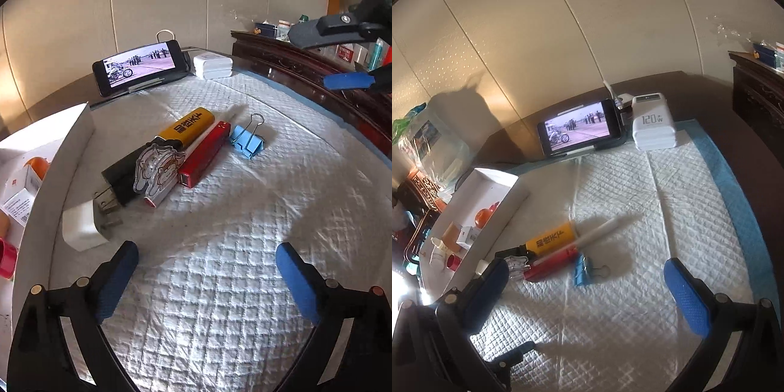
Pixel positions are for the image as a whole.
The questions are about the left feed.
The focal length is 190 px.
camera to the lighter at pixel 189,127 distance pls
A rough figure will do. Answer in a sentence.
Seen from the camera, the lighter at pixel 189,127 lies at a depth of 16 cm.
Distance between the clip at pixel 246,142 and the surface at 131,57 please
A rough figure will do. Answer in a sentence.
Going straight from the clip at pixel 246,142 to the surface at 131,57 covers 26 cm.
At what distance from the camera does the tray at pixel 55,187 appear? A rough figure will do. Answer in a sentence.
From the viewpoint of this photo, the tray at pixel 55,187 is 13 cm away.
depth of the phone at pixel 139,68
A rough figure will do. Answer in a sentence.
The photo places the phone at pixel 139,68 at a depth of 25 cm.
Work out how far the lighter at pixel 189,127 is from the tray at pixel 55,187. A rough figure will do. Answer in a sentence.
distance from the lighter at pixel 189,127 to the tray at pixel 55,187 is roughly 13 cm
